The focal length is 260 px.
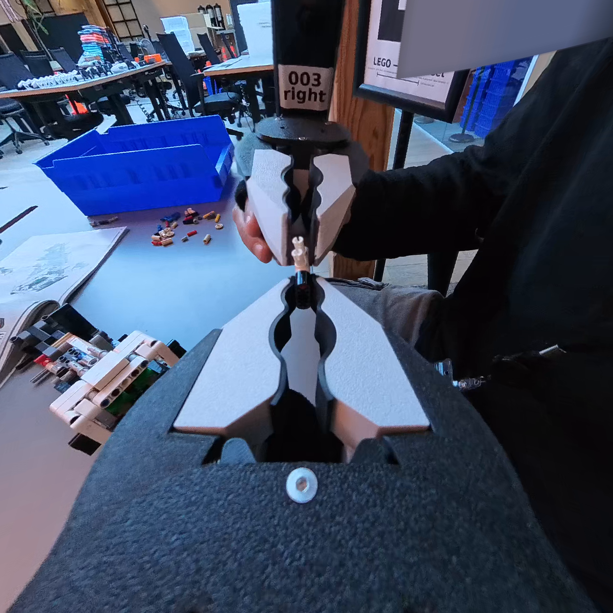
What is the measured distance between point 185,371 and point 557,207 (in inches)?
12.87

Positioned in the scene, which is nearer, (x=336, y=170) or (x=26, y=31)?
(x=336, y=170)

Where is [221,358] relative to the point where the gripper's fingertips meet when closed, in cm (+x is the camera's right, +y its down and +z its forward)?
(-2.8, 3.1, -6.9)

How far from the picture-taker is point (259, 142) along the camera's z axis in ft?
0.603

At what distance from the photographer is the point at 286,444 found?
208 mm

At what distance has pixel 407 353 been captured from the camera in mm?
86

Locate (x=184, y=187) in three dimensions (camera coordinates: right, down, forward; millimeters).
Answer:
(-227, -219, 476)

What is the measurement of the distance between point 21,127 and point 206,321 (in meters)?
6.457

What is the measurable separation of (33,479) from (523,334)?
0.446 m

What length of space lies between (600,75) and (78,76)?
3921 mm

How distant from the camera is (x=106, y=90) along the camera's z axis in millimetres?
2732

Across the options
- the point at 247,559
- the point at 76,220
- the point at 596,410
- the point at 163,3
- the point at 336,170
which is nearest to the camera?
the point at 247,559

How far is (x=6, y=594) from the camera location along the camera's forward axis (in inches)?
6.20

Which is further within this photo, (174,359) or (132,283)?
(132,283)

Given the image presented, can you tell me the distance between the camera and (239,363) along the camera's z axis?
8.2 centimetres

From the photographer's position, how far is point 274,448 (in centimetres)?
20.3

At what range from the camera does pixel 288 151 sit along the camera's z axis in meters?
0.186

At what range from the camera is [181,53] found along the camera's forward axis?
8.416ft

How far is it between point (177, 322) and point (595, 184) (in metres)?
0.406

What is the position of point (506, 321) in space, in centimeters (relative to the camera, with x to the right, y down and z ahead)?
(21.8, 1.7, 28.1)

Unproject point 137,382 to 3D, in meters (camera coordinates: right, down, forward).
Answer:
(-0.137, 0.061, 0.208)

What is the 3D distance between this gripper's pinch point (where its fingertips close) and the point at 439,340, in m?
0.284

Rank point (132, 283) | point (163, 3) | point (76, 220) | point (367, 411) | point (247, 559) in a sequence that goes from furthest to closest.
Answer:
point (163, 3) > point (76, 220) > point (132, 283) > point (367, 411) > point (247, 559)

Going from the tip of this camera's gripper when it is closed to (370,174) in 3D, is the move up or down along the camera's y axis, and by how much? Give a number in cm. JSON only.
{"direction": "up", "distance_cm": 14.5}

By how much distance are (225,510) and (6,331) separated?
39.0cm

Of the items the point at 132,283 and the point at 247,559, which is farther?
the point at 132,283

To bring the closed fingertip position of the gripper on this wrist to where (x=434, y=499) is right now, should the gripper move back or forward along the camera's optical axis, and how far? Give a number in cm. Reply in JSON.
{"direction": "back", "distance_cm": 10.5}
